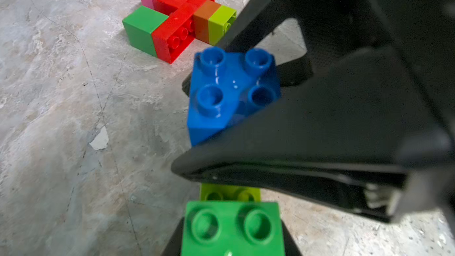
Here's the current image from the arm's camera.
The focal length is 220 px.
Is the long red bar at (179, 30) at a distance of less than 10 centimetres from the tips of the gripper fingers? no
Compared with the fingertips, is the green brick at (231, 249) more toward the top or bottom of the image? bottom
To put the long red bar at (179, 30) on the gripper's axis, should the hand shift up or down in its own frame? up
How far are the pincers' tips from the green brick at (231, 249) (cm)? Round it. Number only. 3
